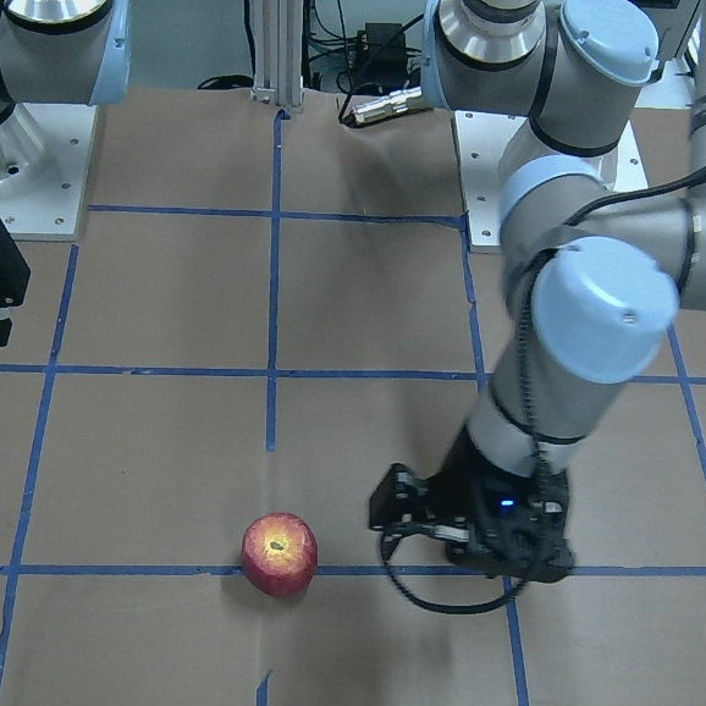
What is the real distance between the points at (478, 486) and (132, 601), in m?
0.405
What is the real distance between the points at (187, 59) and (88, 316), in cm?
154.7
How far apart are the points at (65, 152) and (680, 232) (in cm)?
83.8
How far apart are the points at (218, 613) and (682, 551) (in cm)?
48.0
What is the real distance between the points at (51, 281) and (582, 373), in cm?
73.7
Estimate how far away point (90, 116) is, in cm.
114.4
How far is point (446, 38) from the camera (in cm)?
91.2
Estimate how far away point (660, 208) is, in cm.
55.3
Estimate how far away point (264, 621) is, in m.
0.827
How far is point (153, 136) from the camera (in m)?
1.155
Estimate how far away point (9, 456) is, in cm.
90.3
